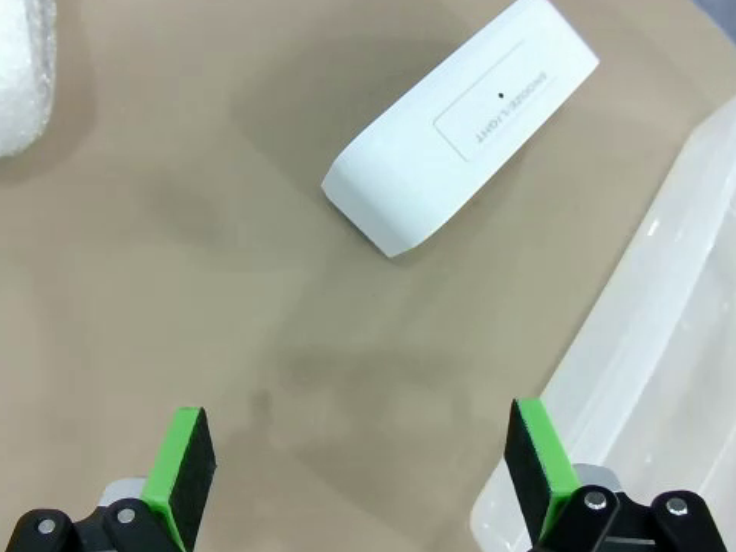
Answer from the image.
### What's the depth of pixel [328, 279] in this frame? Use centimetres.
About 26.9 centimetres

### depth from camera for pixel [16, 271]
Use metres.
About 0.241 metres

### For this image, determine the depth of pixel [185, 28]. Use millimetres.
About 270 millimetres

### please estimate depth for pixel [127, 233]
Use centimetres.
About 25.4 centimetres

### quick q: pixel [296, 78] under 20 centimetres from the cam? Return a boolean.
False

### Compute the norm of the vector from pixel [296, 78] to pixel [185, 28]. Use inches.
About 2.7 inches

